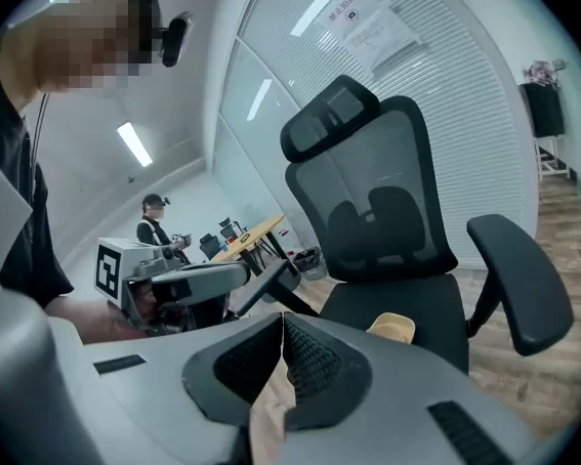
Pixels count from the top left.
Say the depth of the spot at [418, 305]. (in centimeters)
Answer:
About 36.2 cm
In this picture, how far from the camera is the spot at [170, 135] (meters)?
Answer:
About 2.180 m
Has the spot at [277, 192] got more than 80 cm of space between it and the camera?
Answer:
Yes
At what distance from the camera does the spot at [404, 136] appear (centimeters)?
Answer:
About 33.1 cm
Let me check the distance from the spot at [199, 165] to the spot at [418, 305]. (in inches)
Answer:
About 168.5 in
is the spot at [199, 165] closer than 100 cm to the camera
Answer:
No
